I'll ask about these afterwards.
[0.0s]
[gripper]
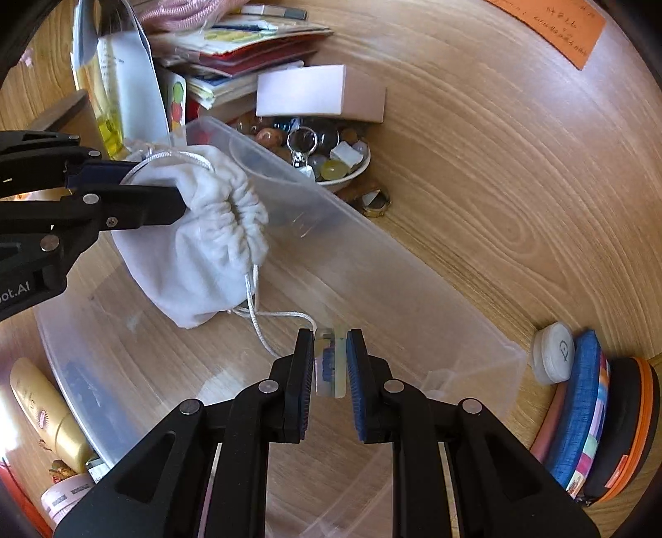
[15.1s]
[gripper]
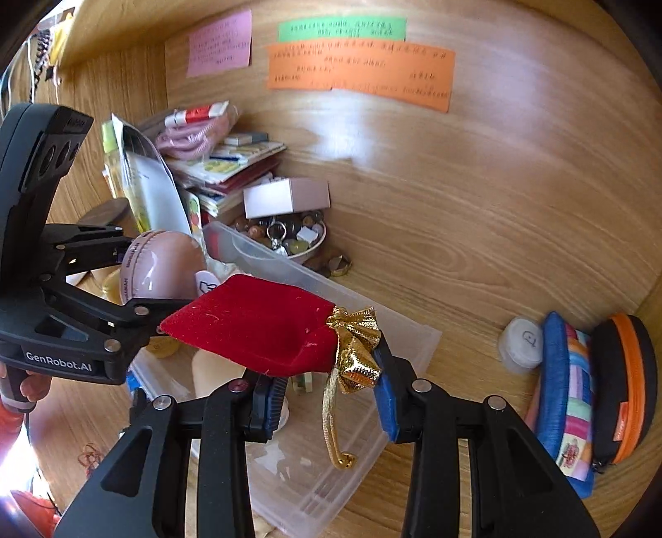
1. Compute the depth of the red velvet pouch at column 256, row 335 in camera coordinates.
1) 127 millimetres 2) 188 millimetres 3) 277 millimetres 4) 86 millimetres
4)
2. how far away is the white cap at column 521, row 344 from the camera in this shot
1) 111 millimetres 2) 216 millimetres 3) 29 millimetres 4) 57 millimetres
2)
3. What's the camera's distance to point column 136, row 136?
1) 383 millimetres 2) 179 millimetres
2)
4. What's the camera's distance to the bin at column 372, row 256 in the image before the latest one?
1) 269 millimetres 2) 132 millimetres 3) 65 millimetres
2)
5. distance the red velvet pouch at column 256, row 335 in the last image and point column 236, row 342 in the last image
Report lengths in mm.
8 millimetres
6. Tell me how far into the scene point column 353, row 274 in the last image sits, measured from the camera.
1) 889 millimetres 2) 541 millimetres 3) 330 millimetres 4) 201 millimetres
3)
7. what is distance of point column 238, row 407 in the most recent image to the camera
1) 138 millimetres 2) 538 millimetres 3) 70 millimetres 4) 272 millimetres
3)
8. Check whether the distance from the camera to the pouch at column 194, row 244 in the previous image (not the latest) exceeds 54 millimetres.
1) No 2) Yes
2)
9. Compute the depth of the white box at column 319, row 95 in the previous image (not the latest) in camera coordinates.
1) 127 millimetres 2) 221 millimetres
1)
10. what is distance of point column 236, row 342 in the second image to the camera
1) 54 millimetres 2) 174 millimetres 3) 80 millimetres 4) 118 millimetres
3)
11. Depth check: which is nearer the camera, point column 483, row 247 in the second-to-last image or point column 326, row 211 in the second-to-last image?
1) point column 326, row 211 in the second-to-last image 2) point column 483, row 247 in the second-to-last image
1)
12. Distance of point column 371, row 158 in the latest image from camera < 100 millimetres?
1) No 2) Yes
1)
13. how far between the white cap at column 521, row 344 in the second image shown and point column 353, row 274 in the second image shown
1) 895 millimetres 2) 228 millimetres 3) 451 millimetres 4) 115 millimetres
2)
